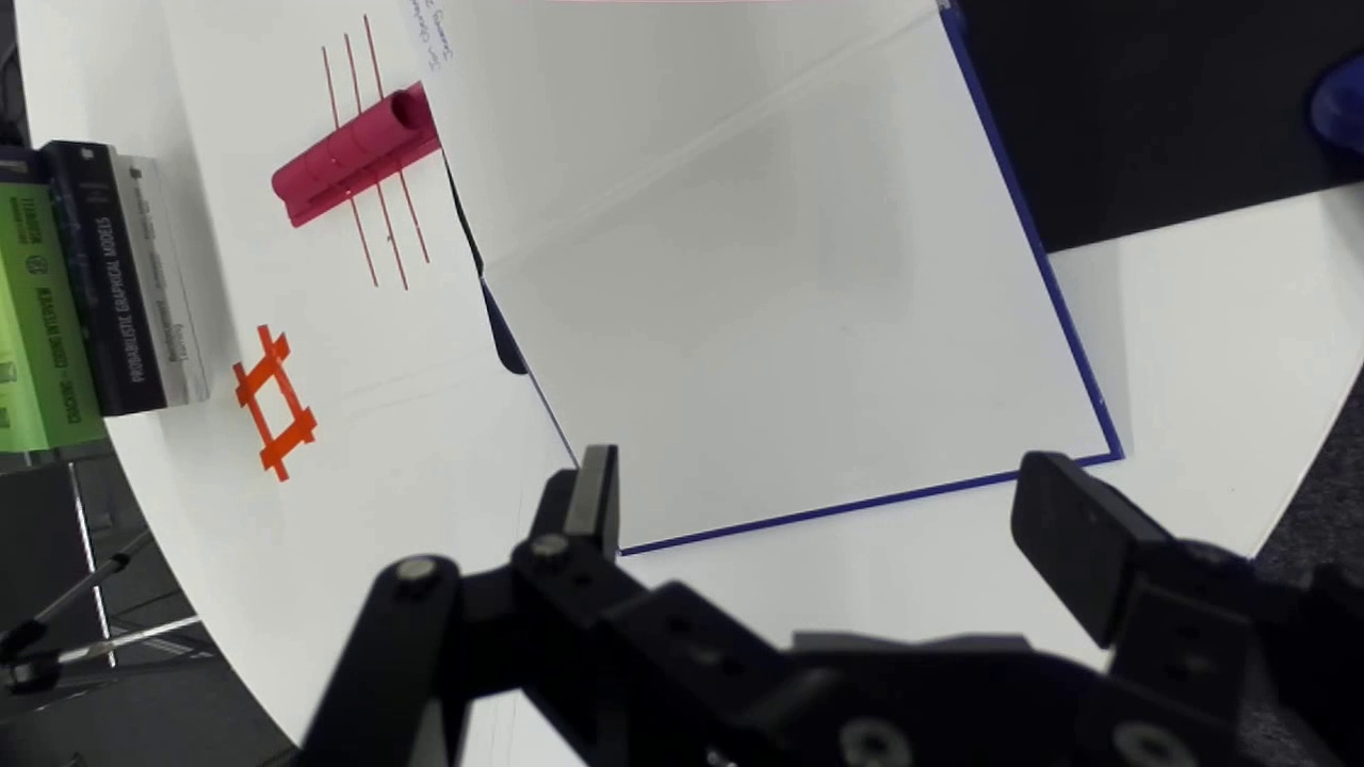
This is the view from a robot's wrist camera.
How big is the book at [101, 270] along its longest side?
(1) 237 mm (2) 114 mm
(1)
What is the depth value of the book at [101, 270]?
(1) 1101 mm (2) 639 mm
(2)
